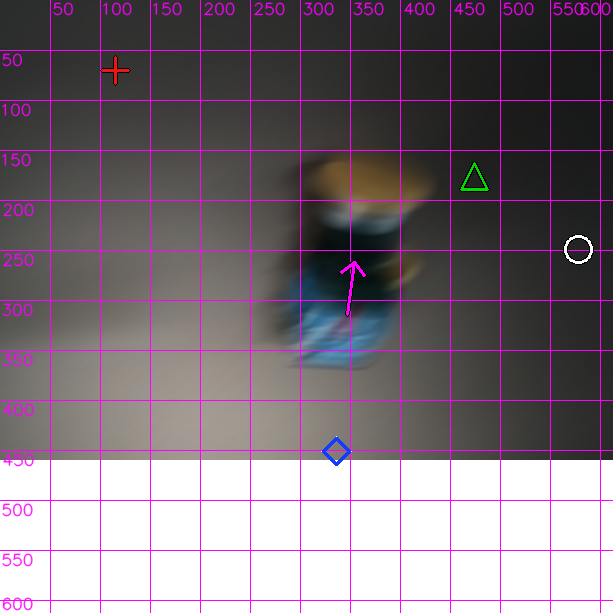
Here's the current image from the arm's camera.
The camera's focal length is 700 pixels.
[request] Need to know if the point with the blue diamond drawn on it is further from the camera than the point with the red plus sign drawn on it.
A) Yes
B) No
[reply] A) Yes
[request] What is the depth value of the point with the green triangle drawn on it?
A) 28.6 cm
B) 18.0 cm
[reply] A) 28.6 cm
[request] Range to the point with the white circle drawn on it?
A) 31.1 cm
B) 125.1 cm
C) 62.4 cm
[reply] A) 31.1 cm
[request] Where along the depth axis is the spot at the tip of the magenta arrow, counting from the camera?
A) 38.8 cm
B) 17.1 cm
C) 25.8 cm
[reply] C) 25.8 cm
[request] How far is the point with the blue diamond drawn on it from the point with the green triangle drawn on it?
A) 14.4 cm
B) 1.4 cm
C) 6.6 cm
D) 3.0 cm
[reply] A) 14.4 cm
